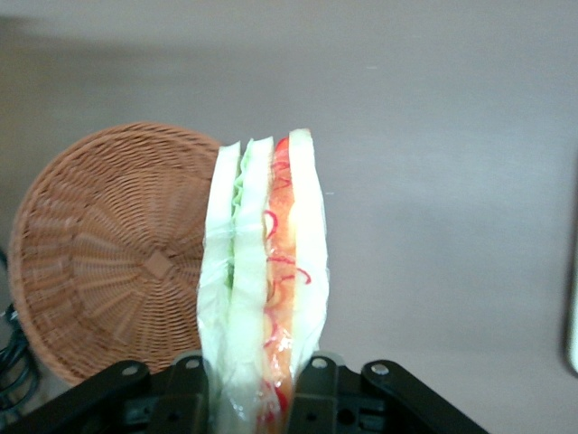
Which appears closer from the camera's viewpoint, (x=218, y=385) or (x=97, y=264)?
(x=218, y=385)

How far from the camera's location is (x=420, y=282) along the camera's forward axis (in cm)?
38.2

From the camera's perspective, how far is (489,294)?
0.38 meters

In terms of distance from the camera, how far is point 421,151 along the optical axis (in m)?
0.38

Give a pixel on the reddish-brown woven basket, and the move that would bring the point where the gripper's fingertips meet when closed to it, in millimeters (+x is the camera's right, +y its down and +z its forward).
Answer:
[108,262], offset (-195, -6, 231)

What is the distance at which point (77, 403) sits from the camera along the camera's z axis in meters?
0.10

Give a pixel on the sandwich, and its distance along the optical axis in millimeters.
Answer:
(264, 270), 118 millimeters

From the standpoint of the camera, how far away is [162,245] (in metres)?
0.38

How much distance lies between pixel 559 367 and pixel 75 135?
599mm

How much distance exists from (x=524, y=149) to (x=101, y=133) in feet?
1.42

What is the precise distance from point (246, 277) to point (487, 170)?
1.129 ft

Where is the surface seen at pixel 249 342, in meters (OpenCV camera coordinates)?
(-0.013, 0.038, 0.110)

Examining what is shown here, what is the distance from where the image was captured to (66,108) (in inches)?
16.01

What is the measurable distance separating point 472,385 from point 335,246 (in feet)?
0.70

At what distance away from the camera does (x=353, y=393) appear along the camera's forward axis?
108 mm

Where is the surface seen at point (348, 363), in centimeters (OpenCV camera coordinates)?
(6.4, 16.0, 39.3)

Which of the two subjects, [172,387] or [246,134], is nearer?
[172,387]

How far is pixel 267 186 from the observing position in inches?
5.32

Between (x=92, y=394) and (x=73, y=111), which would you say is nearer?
(x=92, y=394)
